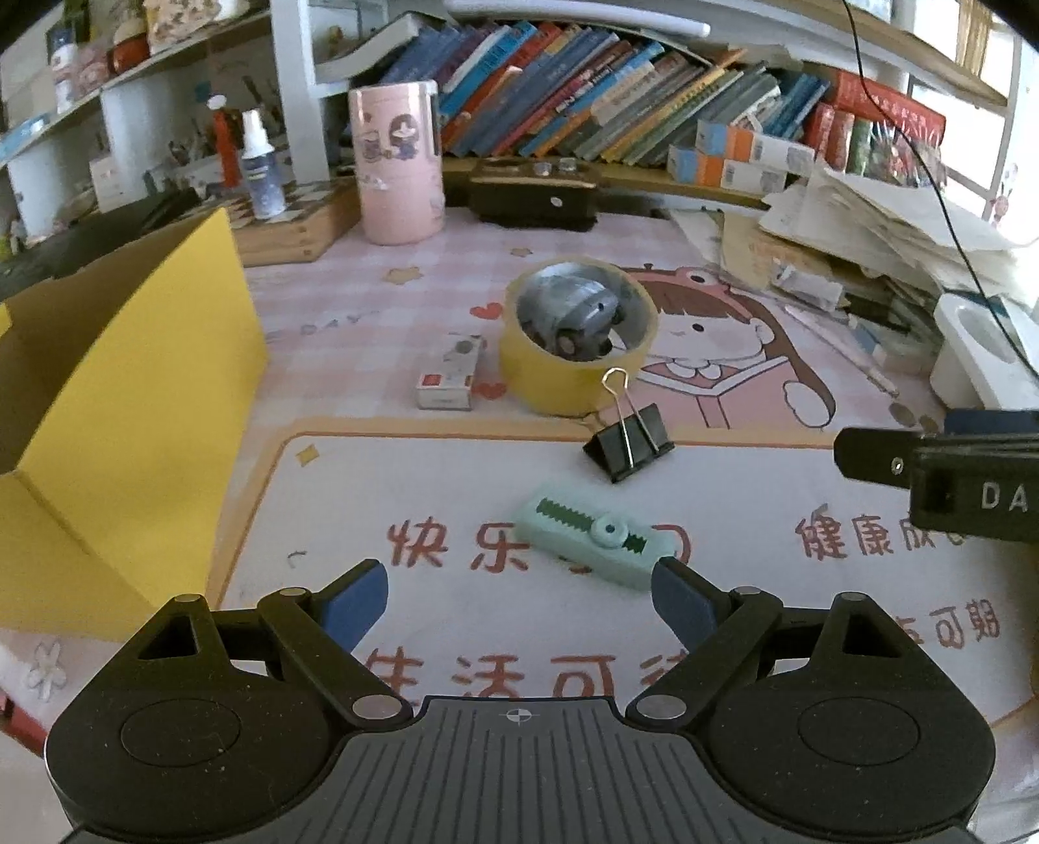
Could you figure out which of the yellow tape roll and the yellow box @ (131, 364) is farther away?
(A) the yellow tape roll (B) the yellow box
Answer: A
How far does the camera sit from the black binder clip @ (625, 446)?
(A) 12.2 cm (B) 6.3 cm (C) 23.6 cm (D) 45.6 cm
Answer: C
From this photo, how wide is the yellow tape roll?
(A) 7.7 cm (B) 4.5 cm (C) 22.4 cm (D) 13.1 cm
Answer: A
